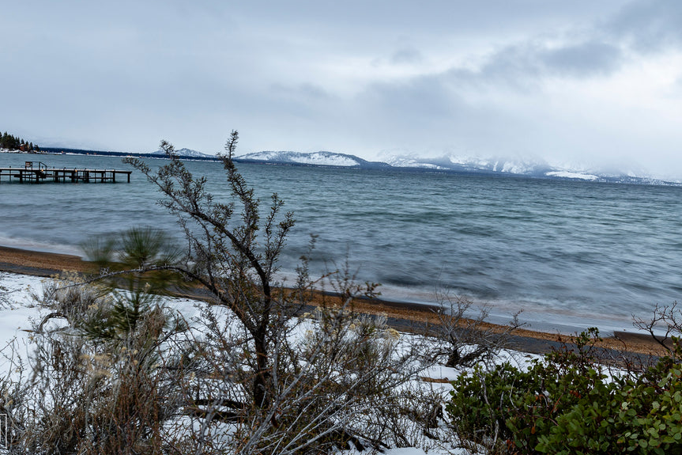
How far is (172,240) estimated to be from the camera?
9.20 meters

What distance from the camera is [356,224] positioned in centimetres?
2662

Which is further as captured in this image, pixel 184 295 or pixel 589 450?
pixel 184 295

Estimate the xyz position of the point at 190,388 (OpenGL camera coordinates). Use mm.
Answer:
(-940, -1043, -3201)

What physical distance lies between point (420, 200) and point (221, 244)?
45.5m

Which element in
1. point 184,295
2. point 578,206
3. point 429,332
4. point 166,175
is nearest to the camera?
point 166,175

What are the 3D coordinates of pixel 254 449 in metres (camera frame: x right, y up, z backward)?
(-0.36, -0.97, -2.13)

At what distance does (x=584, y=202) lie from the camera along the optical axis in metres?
55.8

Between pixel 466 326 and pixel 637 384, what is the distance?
4.59 m

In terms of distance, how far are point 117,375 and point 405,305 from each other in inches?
328

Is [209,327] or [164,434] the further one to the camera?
[209,327]

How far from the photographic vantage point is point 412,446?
3.30 m

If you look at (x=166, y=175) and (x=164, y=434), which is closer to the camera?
(x=164, y=434)

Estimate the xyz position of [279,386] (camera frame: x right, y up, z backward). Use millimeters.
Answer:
(-342, -950, -2886)

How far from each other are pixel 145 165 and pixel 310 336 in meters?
2.16

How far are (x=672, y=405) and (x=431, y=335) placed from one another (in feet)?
16.1

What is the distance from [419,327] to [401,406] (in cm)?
517

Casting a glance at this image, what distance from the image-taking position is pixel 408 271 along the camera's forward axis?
49.9ft

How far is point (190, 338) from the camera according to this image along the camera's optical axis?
461cm

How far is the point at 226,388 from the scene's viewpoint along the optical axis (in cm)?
333

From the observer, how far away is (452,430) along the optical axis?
362 cm

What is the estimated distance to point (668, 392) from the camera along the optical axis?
250 centimetres

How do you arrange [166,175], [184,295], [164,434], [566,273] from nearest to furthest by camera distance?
[164,434] < [166,175] < [184,295] < [566,273]
